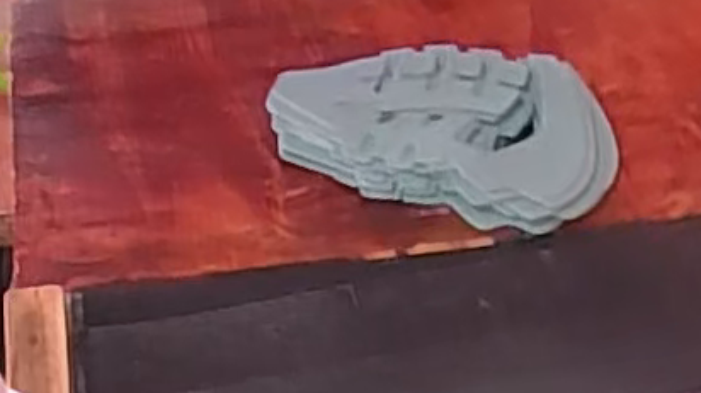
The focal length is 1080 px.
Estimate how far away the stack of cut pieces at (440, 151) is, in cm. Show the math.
Endpoints: (267, 116), (618, 156)
Real size ≈ 22.5 cm
Size in pixels = √((618 - 267)² + (156 - 116)²) = 353 px
Distance = focal length × real size / size in pixels = 1080 × 22.5 / 353 = 68.8 cm
